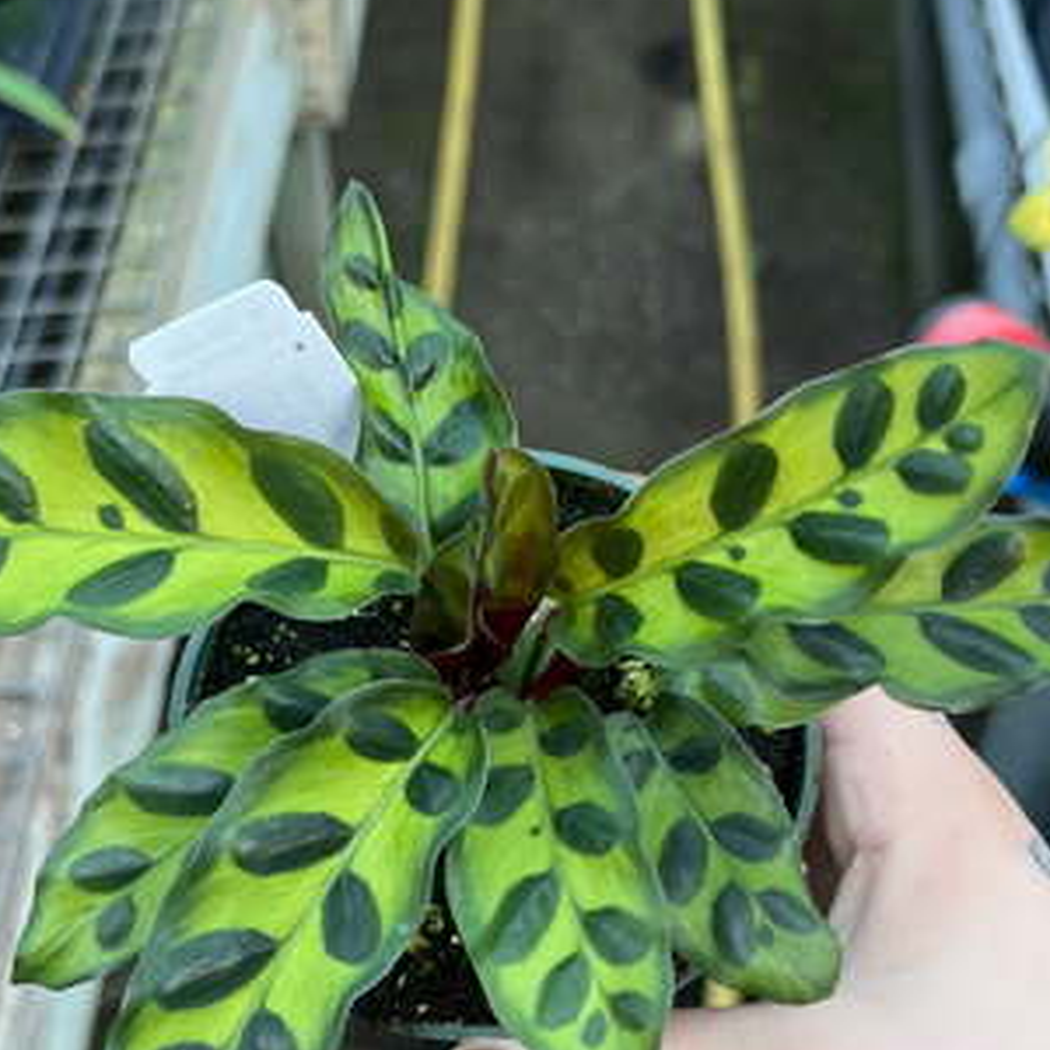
[request] Depth to the plastic plant tag at <257, 365>, please. I need it in cm. Leave out the unit.
[reply] 34.3
[request] Could a parallel gripper set to 5.1 cm close around the nursery pot at <593, 505>?
[reply] Nope
[request] Which is further into the scene, the variegated green leaf at <89, 519> or the nursery pot at <593, 505>?
[reply] nursery pot
[request] I'd like to know the distance between the plastic plant tag at <257, 365> and the nursery pot at <593, 505>. I need it in cm. Leave out the unit.
[reply] 8.2
